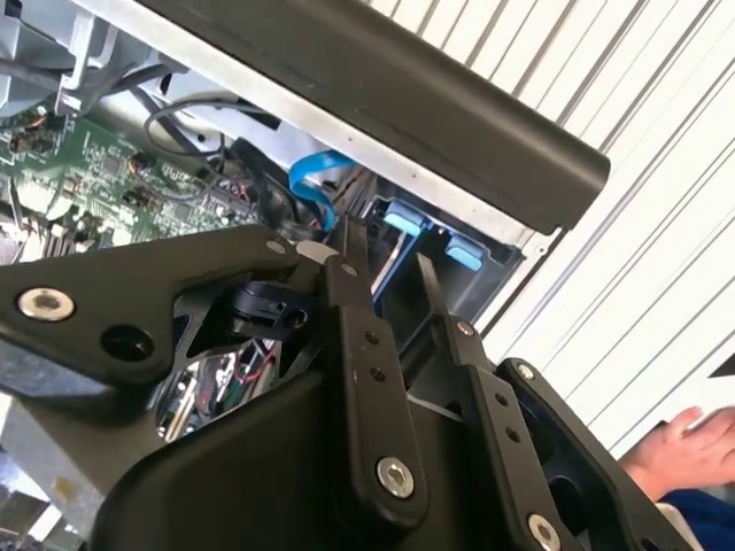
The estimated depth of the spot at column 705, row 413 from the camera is 21.7 inches.
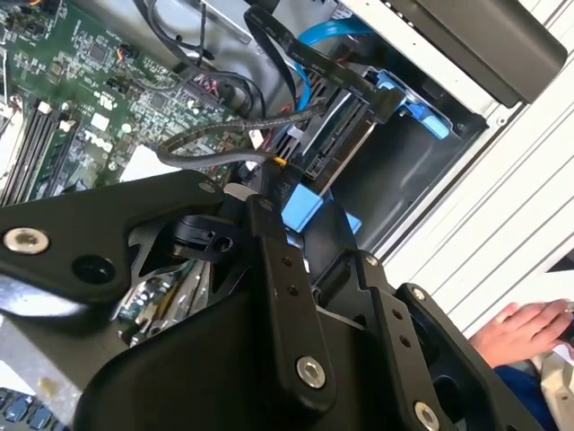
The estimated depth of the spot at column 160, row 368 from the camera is 2.4 inches.
